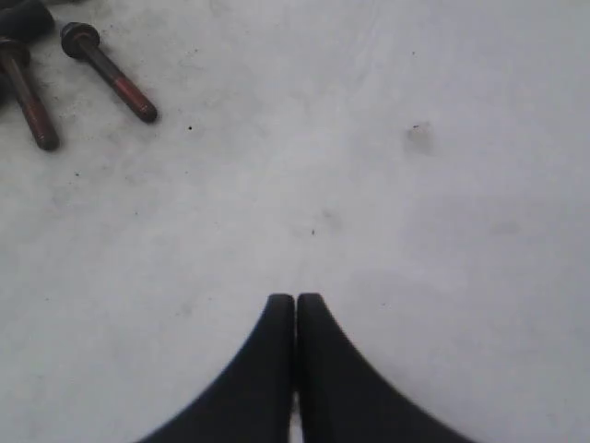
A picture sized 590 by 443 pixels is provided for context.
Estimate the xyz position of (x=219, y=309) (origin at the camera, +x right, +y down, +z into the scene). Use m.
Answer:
(-0.030, 0.043, 0.177)

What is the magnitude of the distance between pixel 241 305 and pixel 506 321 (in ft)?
0.335

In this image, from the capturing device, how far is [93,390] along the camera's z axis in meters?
0.162

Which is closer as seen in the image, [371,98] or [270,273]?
[270,273]

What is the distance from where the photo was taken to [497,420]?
0.514 feet

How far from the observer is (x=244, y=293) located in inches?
7.11

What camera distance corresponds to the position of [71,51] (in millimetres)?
245

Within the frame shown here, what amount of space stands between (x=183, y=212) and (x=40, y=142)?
3.09 inches

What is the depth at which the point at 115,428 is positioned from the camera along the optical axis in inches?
6.13

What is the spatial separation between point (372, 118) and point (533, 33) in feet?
0.378

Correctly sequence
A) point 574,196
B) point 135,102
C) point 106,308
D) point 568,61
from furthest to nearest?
1. point 568,61
2. point 135,102
3. point 574,196
4. point 106,308

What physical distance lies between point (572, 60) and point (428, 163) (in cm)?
11.3

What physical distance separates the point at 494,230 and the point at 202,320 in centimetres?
12.8

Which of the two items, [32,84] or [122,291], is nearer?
[122,291]

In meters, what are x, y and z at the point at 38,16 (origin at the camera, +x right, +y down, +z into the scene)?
(-0.142, -0.102, 0.251)

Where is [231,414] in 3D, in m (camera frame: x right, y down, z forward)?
(-0.009, 0.031, 0.066)

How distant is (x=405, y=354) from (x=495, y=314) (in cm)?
4.0

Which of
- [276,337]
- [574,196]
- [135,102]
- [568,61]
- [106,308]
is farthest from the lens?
[568,61]

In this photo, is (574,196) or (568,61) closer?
(574,196)

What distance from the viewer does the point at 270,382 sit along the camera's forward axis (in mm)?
76

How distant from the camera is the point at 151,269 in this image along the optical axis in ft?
0.612

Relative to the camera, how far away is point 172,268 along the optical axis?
0.613ft

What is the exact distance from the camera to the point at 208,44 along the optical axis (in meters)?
0.257
